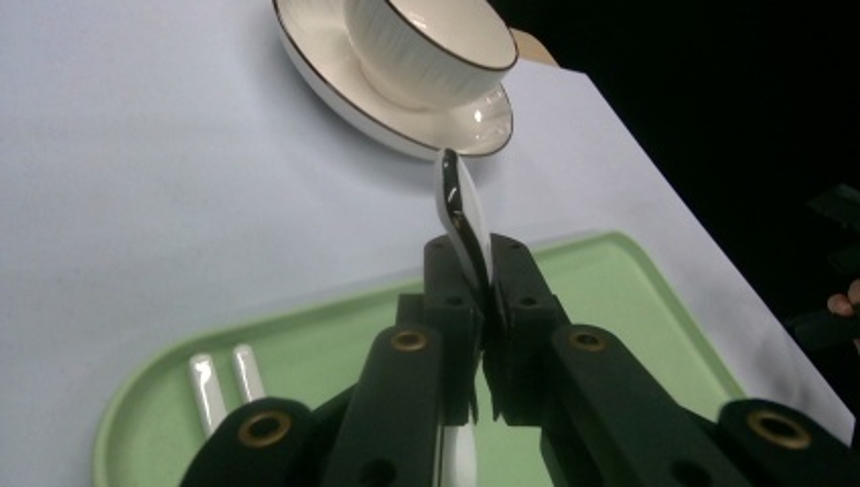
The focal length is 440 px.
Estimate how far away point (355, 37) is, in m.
0.252
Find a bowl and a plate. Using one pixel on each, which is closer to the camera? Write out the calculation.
Bowl: at (435, 47), depth: about 23.2 cm
Plate: at (469, 128), depth: about 32.0 cm
Depths: 23.2 < 32.0
Closer to the camera: bowl
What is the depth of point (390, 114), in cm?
28.9
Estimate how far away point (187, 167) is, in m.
0.195
